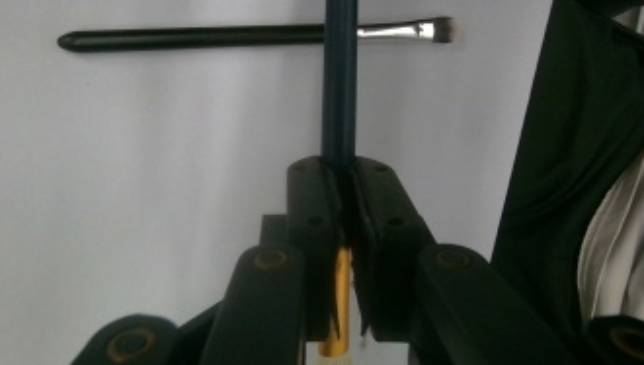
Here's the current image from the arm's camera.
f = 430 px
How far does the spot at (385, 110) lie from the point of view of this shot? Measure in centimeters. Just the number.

17.8

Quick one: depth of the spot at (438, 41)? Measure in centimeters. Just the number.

18.0

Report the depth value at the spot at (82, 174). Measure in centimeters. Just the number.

14.6

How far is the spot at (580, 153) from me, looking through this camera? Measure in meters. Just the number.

0.319

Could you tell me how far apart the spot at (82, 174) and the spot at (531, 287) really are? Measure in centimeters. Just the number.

31.2

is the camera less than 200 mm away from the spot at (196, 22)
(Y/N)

Y.

